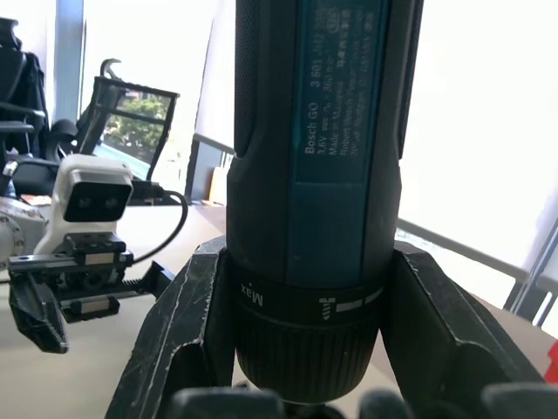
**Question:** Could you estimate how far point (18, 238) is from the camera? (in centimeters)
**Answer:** 30.9 cm.

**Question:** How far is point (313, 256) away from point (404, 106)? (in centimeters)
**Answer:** 3.4 cm.

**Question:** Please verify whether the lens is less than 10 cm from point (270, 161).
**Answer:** Yes.

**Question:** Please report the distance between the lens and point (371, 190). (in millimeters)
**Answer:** 66 mm.

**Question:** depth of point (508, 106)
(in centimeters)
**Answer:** 79.4 cm.

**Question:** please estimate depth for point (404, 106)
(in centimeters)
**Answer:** 6.6 cm.

